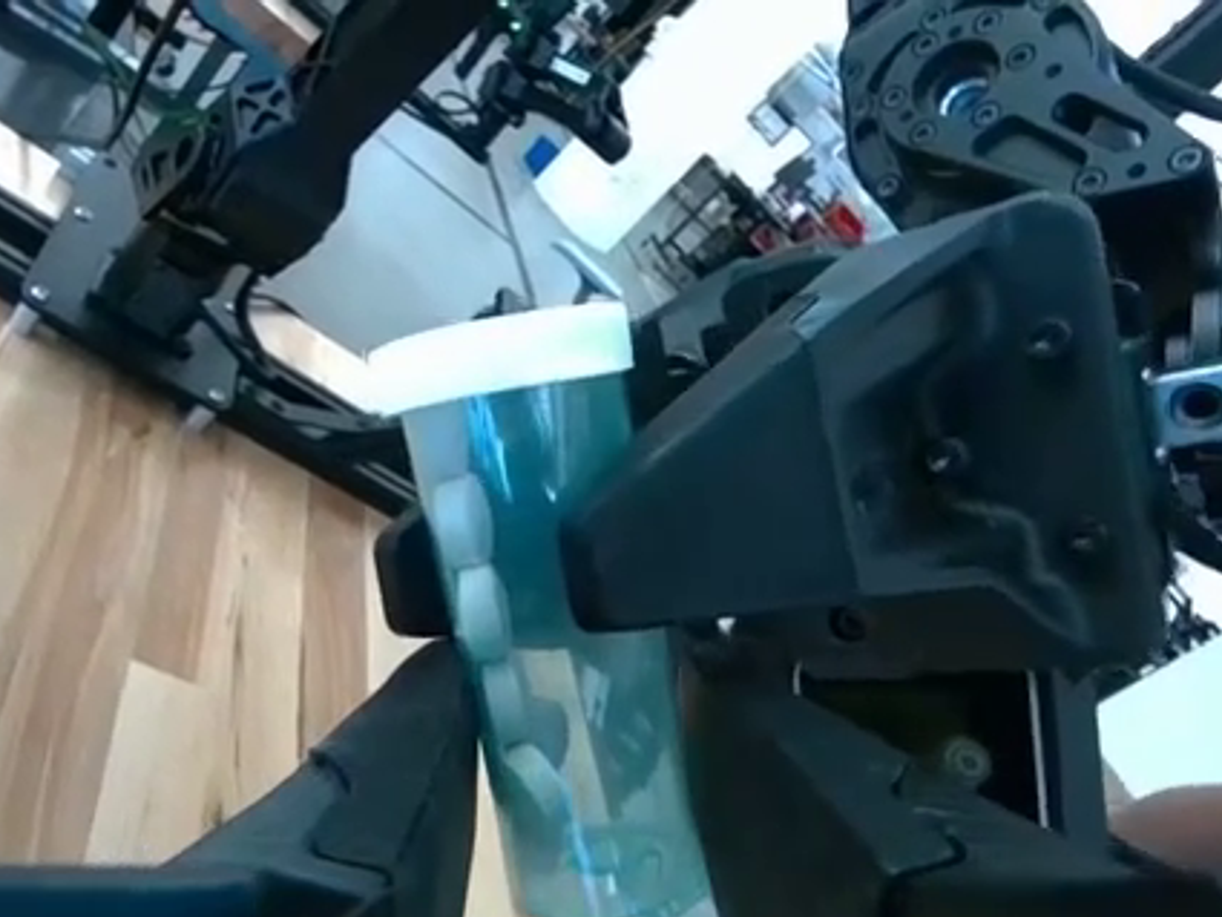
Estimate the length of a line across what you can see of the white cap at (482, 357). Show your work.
Real size ≈ 2.5 cm
Edge pixels: (368, 379), (628, 331)
Size in the image = √((628 − 368)² + (379 − 331)²) = 264 px
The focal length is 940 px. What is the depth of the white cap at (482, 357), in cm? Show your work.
Distance = focal length × real size / size in the image = 940 × 2.5 / 264 = 8.9 cm
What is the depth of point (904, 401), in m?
0.117
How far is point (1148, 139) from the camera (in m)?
0.159
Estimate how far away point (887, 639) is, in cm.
12.9
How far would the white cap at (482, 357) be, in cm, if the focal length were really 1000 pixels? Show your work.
Distance = focal length × real size / size in the image = 1000 × 2.5 / 264 = 9.5 cm
